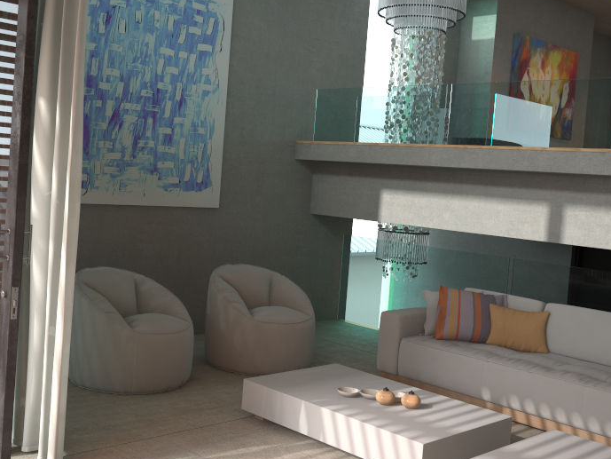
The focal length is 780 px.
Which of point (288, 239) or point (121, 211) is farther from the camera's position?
point (288, 239)

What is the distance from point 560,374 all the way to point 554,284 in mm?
1934

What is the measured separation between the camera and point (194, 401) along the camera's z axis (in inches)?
213

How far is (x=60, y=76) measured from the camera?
3.92 metres

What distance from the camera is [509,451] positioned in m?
4.15

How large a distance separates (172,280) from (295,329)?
1587 mm

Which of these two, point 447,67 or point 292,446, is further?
point 447,67

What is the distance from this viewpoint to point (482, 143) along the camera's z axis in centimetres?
694

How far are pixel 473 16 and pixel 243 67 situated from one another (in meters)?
3.84

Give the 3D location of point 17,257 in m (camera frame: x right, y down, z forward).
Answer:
(-1.33, 0.13, 3.58)

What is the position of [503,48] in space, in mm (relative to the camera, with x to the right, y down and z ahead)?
(2520, -2309, 10011)

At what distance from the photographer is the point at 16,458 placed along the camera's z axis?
4134mm

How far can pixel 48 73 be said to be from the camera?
158 inches

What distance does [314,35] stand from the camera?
8309 millimetres

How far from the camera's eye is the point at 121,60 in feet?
21.8

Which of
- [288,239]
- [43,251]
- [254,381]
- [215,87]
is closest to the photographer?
[43,251]

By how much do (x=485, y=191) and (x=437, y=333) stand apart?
154cm

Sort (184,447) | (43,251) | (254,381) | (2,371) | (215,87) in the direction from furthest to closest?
(215,87) > (254,381) > (184,447) > (43,251) > (2,371)

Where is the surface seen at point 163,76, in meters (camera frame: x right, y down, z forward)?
(-1.28, -1.37, 6.98)

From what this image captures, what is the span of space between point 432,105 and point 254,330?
2761 millimetres

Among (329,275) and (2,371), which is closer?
(2,371)

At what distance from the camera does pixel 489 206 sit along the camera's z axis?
275 inches

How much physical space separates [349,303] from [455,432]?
4.45 m
